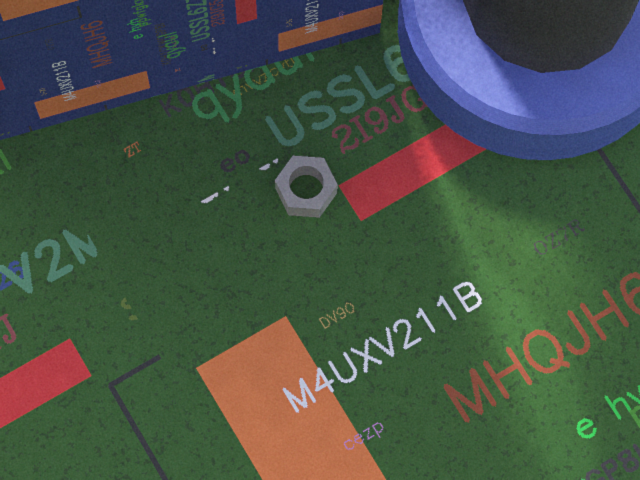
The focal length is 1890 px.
Prompt: depth of the surface at x=173, y=143
Answer in centimetres.
Response: ~68.6 cm

Prompt: Estimate how far from the lens the surface at x=159, y=10 is. Answer in centimetres.
Response: ~62.0 cm

Prompt: How much is the distance from the surface at x=158, y=300 to the nut located at x=306, y=168, in centimetres?
Response: ~7.1 cm

